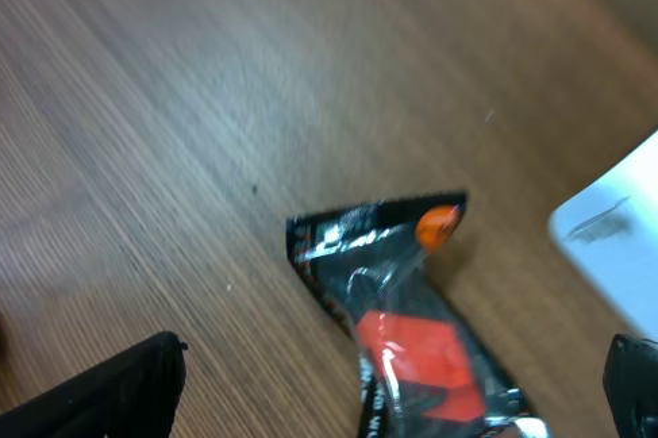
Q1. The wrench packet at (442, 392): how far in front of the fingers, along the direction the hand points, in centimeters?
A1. 5.1 cm.

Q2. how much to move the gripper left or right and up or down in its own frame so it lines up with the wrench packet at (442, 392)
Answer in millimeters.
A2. Shift 19 mm to the right and 71 mm down.

